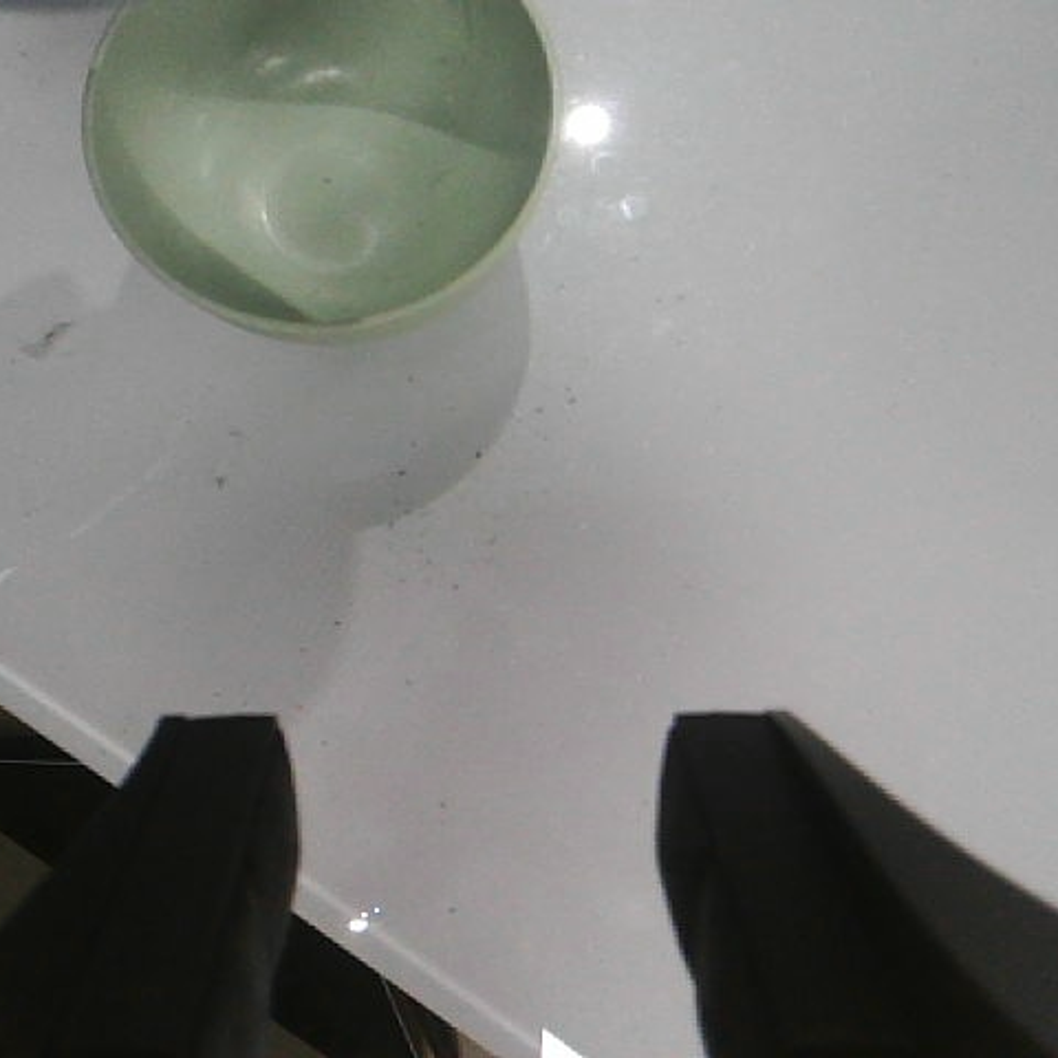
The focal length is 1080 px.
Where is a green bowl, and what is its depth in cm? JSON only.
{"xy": [320, 155], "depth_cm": 35.4}
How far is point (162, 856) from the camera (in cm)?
9.0
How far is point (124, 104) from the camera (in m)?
0.316
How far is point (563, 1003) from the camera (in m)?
0.310
